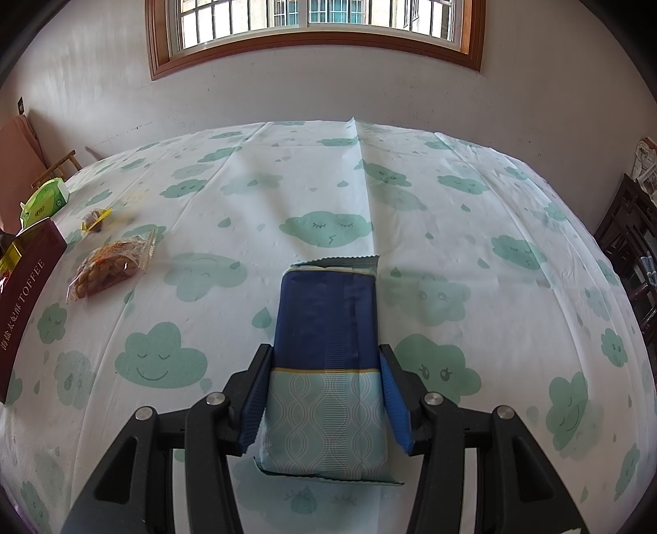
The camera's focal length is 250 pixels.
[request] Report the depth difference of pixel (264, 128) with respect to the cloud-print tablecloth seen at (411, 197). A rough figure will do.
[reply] ~16 centimetres
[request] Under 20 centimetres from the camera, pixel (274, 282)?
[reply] yes
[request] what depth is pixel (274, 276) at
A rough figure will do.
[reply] ~16 centimetres
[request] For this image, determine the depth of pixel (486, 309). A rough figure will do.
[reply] ~14 centimetres
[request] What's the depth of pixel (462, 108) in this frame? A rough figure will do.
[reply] ~80 centimetres
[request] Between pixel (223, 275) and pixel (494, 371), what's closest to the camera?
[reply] pixel (494, 371)
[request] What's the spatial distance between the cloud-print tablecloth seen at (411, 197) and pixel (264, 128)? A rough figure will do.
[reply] ~32 centimetres
